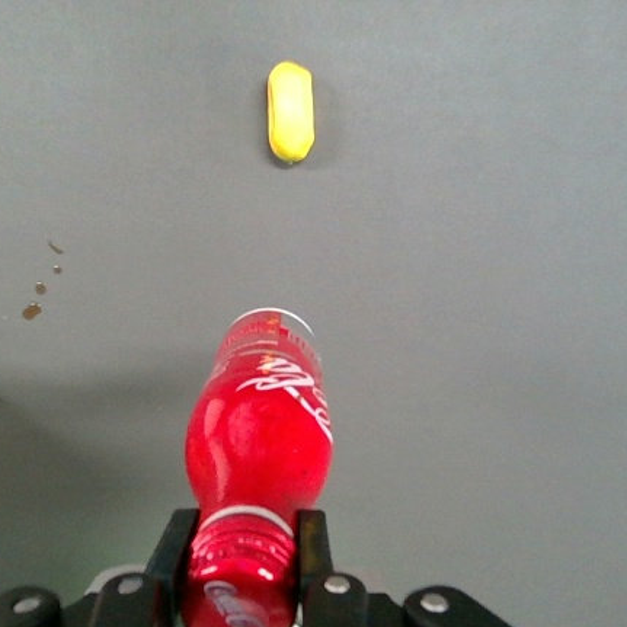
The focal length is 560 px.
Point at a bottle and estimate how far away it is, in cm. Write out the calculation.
Location: (258, 440)
Endpoints: (186, 466), (318, 497)
Size in pixels = sqrt((318 - 186)^2 + (497 - 466)^2) = 136 px
Physical size: about 4.1 cm
Distance from the camera = focal length * physical size / size in pixels = 560 * 4.1 / 136 = 16.9 cm
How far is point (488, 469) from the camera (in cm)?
63.8
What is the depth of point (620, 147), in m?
0.542
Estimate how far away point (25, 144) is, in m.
0.547
